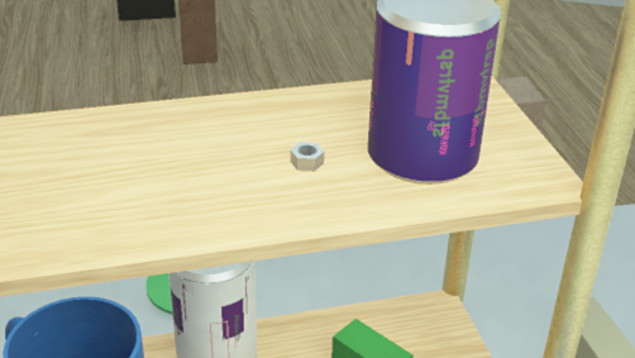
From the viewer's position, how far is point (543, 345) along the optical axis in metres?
0.780

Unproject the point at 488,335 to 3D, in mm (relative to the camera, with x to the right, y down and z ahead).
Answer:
(153, 139, 789)

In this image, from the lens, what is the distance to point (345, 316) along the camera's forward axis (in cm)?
79.0

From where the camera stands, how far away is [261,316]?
2.634 ft

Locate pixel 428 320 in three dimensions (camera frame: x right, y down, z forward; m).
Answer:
(0.098, 0.126, 0.788)

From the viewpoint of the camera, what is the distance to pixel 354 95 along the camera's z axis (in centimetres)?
65.3

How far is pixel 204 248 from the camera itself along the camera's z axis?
0.504 m

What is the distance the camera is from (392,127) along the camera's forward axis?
543 mm

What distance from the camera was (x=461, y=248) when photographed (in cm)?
78.4

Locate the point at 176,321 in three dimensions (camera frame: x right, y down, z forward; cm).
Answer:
(-10.9, 11.1, 69.0)

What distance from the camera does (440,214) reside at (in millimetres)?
535

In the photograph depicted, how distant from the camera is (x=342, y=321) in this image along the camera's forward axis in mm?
785
